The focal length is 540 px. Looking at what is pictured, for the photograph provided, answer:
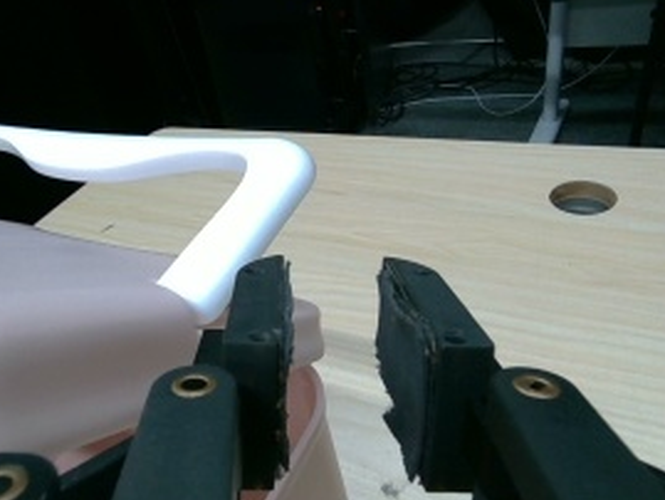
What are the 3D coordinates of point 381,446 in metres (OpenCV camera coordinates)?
(0.028, 0.115, 0.314)

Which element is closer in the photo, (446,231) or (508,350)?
(508,350)

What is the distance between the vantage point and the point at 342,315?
15.71 inches

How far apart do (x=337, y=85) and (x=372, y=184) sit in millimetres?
1561

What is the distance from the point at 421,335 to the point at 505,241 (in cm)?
37.6

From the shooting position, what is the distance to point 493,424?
0.231 ft

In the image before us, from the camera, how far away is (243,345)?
74 millimetres

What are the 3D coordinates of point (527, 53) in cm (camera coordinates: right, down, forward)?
(73.0, -74.0, 211.3)

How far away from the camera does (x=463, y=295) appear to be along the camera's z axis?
39.7 centimetres

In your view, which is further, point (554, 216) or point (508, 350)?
point (554, 216)

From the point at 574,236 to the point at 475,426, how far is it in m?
0.389

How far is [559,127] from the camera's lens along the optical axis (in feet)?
5.855

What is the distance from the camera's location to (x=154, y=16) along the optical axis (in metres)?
1.436

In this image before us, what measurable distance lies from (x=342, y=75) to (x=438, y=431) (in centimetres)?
206.3

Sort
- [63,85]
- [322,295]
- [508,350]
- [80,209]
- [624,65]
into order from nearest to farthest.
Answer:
[508,350] < [322,295] < [80,209] < [63,85] < [624,65]

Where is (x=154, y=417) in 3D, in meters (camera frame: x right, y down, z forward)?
(-0.021, 0.020, 0.062)

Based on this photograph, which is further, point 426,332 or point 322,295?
point 322,295

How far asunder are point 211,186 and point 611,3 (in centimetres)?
141.0

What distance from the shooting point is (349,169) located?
0.563 meters

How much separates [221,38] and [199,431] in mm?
1792

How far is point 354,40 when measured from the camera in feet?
6.560

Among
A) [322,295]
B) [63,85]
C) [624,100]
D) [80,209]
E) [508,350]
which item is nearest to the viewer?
[508,350]

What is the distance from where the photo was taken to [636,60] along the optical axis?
198.3 centimetres
